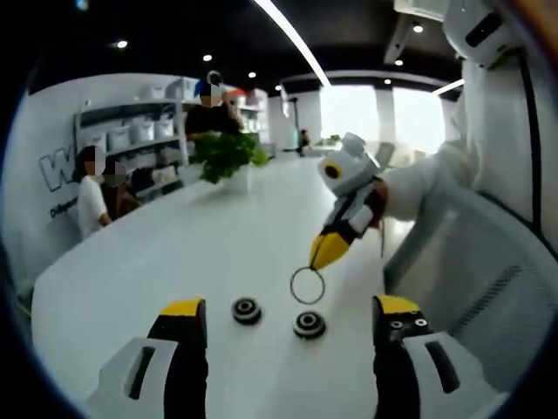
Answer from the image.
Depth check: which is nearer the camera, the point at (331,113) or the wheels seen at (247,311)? the wheels seen at (247,311)
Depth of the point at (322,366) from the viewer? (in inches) 6.3 in
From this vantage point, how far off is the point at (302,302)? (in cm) 26.1 cm
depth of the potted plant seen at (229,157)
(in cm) 74.8 cm
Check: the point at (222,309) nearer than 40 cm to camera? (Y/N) Y
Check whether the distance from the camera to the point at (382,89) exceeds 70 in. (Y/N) Y
